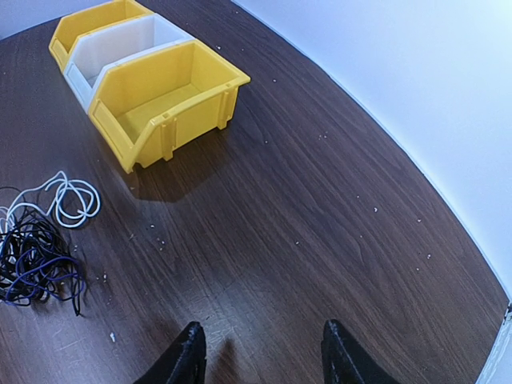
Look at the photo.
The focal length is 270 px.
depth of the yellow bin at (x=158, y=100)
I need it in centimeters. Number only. 36.7
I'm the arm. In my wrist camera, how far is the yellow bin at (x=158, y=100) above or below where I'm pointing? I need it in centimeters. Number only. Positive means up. +6.1
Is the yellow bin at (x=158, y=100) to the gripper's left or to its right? left
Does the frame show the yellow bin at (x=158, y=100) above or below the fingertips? above
